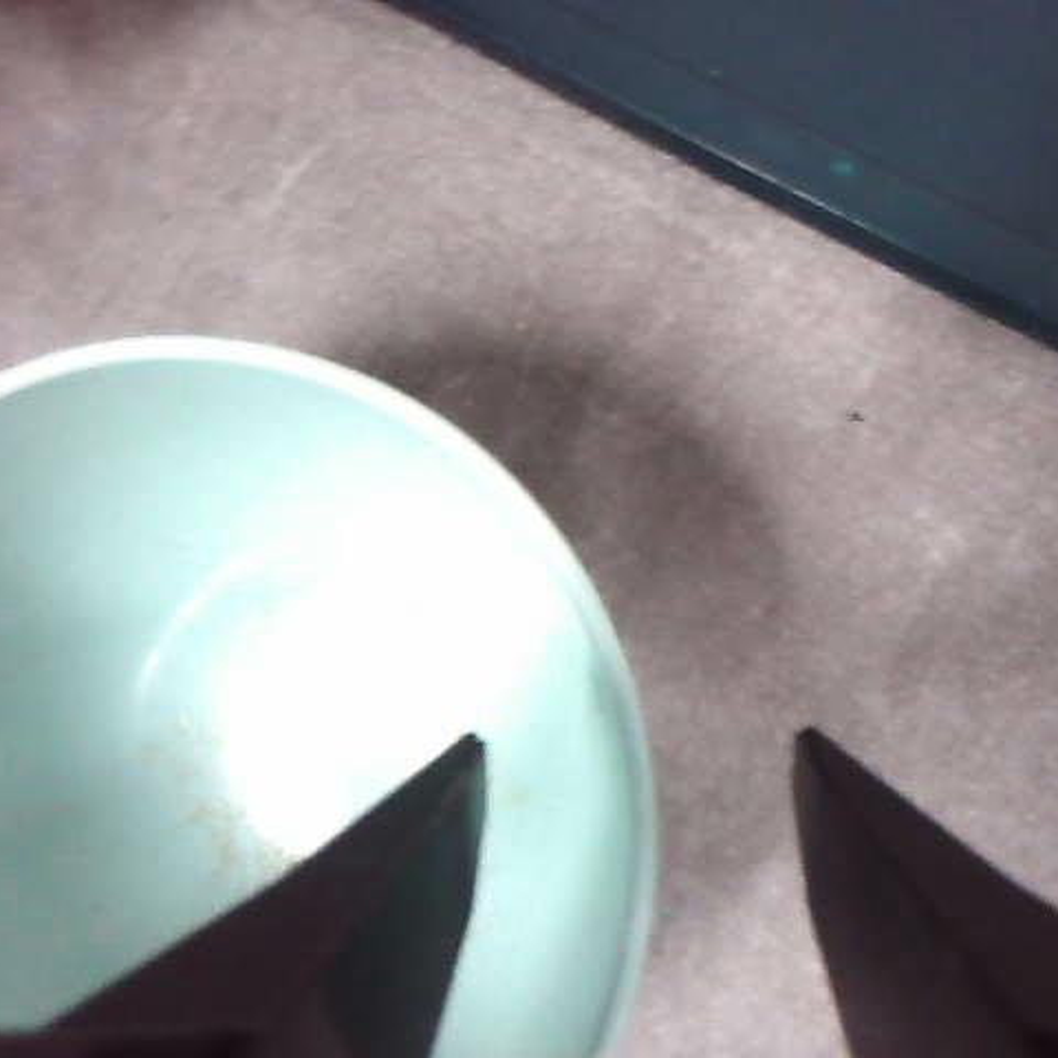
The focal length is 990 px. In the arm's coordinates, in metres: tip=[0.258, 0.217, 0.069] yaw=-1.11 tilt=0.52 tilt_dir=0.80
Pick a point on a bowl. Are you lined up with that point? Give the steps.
Bowl: pixel (228, 583)
Spot straight below the gripper: (642, 765)
Error right in the picture ≈ -0.075 m
Error up in the picture ≈ 0.024 m
Picture right, in the arm's axes = (cos(yaw), sin(yaw)) = (cos(-1.11), sin(-1.11)) = (0.445, -0.896)
Picture up, in the arm's axes = (-sin(yaw), cos(yaw)) = (0.896, 0.445)
Move = error right * picture right + error up * picture up = -0.075 * (0.445, -0.896) + 0.024 * (0.896, 0.445) = (-0.012, 0.078) m
Target = tip + move = (0.258, 0.217) + (-0.012, 0.078) = (0.246, 0.295) m
Length of the move = sqrt((-0.012)^2 + 0.078^2) = 0.079 m
Lined up (within 0.02 m)? 0.079 >= 0.02, so no
